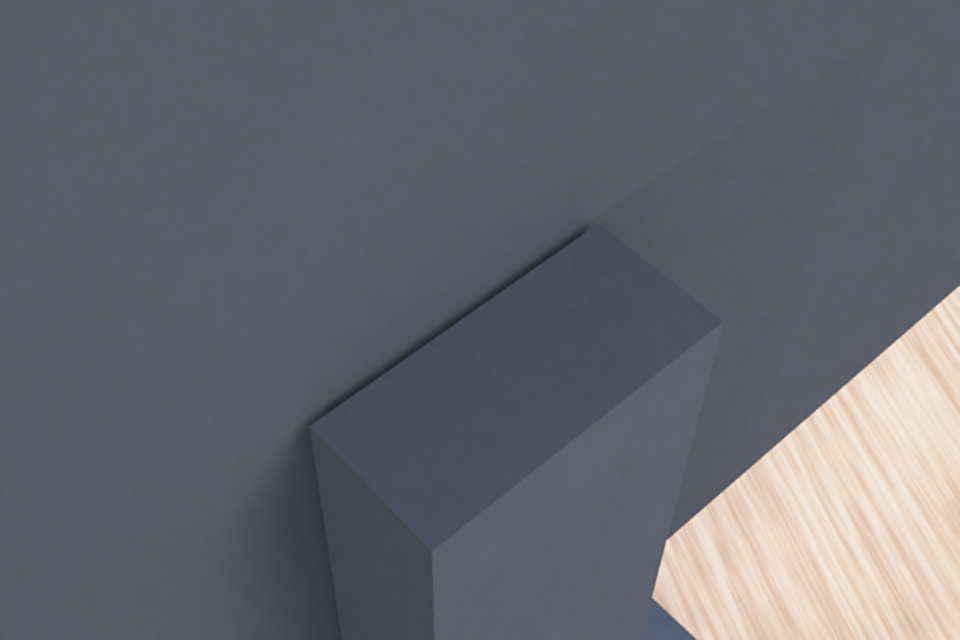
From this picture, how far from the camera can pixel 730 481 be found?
13.96 inches

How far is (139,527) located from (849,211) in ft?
0.578

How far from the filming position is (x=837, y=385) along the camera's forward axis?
0.371 m

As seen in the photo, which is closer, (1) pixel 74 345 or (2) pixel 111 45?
(2) pixel 111 45

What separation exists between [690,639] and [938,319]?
18.7cm

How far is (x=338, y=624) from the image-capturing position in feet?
0.759

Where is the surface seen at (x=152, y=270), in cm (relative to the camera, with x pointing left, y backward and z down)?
(3.4, -14.0, -0.5)

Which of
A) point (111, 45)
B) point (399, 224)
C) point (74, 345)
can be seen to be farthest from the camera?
point (399, 224)

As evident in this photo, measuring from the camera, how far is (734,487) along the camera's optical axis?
0.499m

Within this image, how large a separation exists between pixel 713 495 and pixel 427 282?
0.190 metres

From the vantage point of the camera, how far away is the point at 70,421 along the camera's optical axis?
0.480 ft

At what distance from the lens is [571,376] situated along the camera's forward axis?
0.608 feet

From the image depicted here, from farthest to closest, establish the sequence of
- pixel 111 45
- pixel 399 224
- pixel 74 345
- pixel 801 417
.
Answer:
pixel 801 417, pixel 399 224, pixel 74 345, pixel 111 45

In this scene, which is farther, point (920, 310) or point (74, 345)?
point (920, 310)

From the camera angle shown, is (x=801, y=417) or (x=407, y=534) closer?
(x=407, y=534)

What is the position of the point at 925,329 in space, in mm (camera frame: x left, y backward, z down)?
(-181, -547, 4)

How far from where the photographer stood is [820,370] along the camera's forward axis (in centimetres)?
34.9

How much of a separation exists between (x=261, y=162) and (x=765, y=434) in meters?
0.234

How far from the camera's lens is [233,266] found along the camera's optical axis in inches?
5.88

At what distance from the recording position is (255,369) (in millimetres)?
165

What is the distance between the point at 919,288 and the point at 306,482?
23.1 centimetres

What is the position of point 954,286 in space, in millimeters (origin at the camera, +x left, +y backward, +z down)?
(-140, -396, -10)
